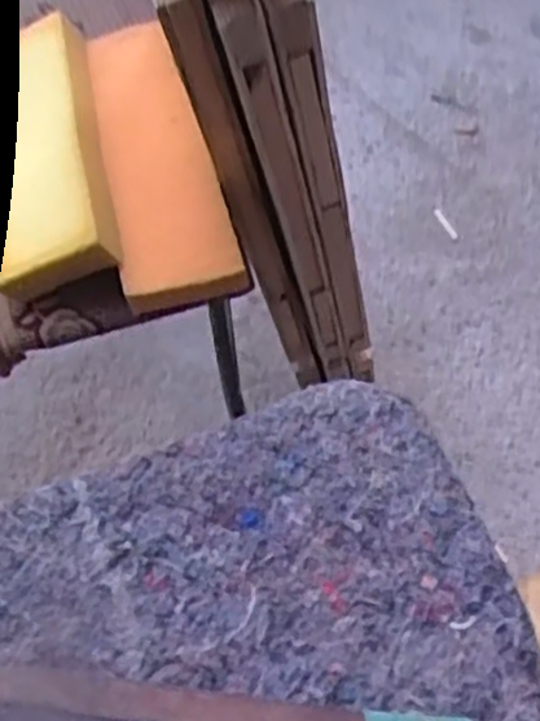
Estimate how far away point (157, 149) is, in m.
0.776
